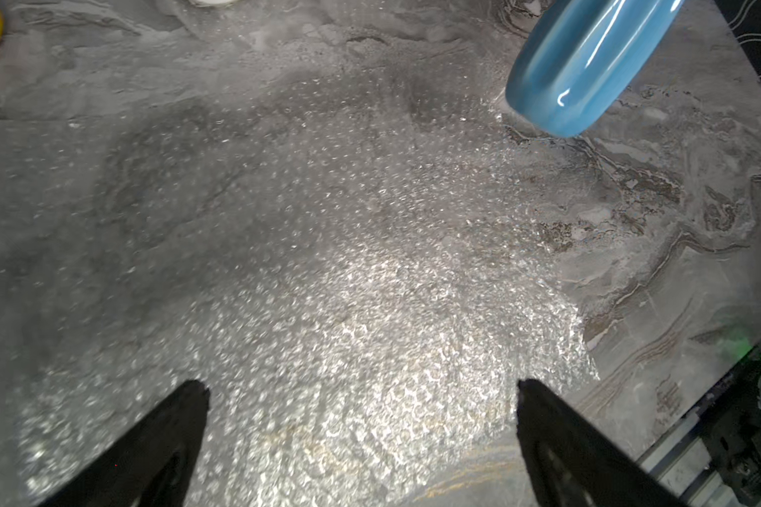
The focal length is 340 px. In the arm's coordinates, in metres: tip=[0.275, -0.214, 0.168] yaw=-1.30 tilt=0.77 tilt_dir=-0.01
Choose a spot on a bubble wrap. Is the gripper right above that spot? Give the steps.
Bubble wrap: pixel (307, 242)
Where the gripper would land: (313, 349)
Gap right in the picture: about -0.007 m
Gap up in the picture: about 0.073 m
Picture right, in the arm's axes = (cos(yaw), sin(yaw)) = (cos(-1.30), sin(-1.30)) = (0.267, -0.964)
Picture up, in the arm's axes = (-sin(yaw), cos(yaw)) = (0.964, 0.267)
Move = gap right * picture right + gap up * picture up = -0.007 * (0.267, -0.964) + 0.073 * (0.964, 0.267) = (0.069, 0.026) m
Goal = tip + move = (0.275, -0.214) + (0.069, 0.026) = (0.344, -0.188) m
Distance to move = sqrt(0.069^2 + 0.026^2) = 0.074 m
Lined up (within 0.02 m)? 0.074 >= 0.02, so no
